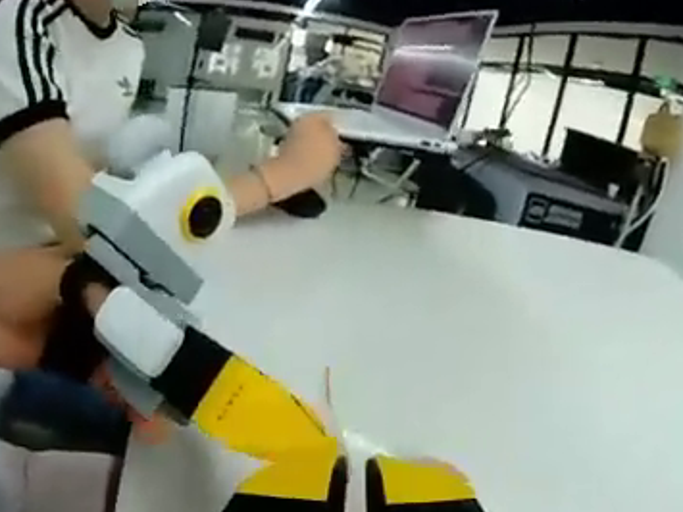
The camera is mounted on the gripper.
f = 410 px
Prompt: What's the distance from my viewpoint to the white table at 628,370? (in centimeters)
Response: 34.8 cm

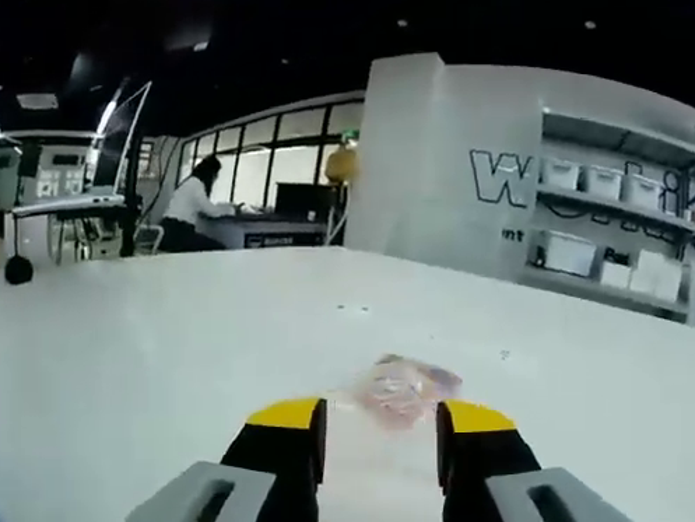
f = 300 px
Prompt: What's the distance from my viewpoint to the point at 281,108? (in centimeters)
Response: 420.6 cm

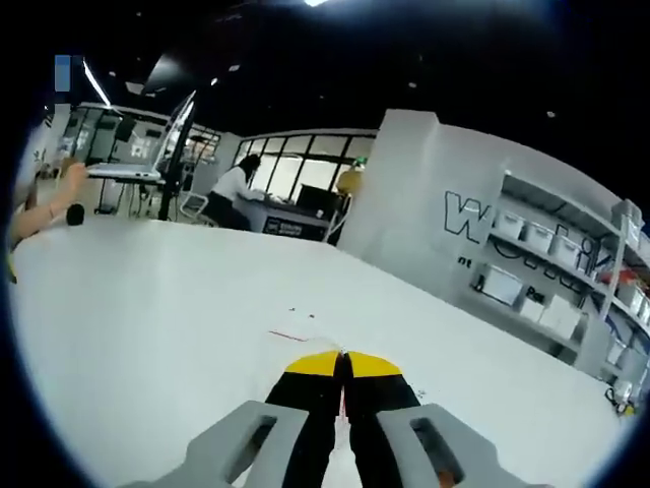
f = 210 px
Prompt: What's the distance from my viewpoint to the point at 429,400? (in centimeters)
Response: 21.0 cm

